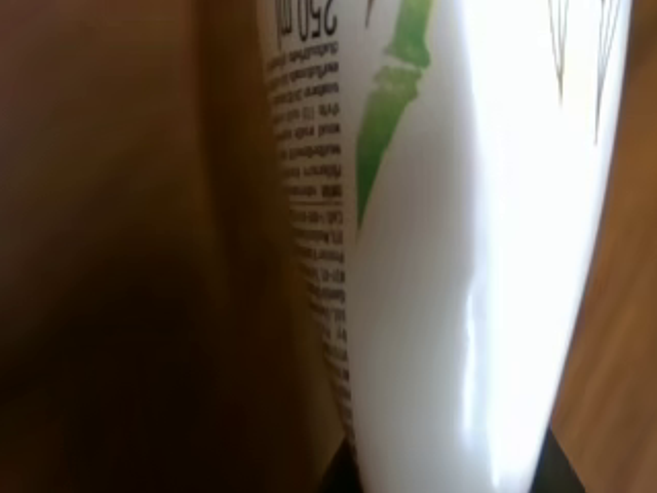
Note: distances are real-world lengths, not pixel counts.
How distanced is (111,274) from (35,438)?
31 mm

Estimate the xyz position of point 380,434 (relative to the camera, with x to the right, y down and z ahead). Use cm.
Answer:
(0.5, 1.7, 6.3)

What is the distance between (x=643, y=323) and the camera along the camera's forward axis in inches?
7.90

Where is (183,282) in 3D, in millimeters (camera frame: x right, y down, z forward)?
(-29, 7, 144)

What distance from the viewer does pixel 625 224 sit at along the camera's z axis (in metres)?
0.203

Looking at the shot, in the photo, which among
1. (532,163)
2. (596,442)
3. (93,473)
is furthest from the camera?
(596,442)

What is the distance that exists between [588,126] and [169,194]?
103 millimetres

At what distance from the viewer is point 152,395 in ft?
0.454

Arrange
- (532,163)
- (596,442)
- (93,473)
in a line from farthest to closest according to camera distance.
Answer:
(596,442)
(93,473)
(532,163)

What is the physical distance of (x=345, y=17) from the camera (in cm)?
6.0

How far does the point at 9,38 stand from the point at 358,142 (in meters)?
0.103

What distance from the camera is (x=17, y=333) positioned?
13.1cm

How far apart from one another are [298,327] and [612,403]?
102 millimetres

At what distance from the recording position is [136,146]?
14.4 centimetres

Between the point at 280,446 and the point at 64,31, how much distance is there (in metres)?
0.095

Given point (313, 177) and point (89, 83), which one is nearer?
point (313, 177)

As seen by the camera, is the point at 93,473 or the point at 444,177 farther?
the point at 93,473

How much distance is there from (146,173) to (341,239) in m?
0.089

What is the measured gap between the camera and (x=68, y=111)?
14.0cm

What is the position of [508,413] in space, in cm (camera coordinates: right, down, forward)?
(1.6, 1.5, 5.9)

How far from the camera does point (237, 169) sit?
152mm

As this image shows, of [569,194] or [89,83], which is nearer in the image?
[569,194]

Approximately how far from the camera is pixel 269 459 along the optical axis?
0.146 meters
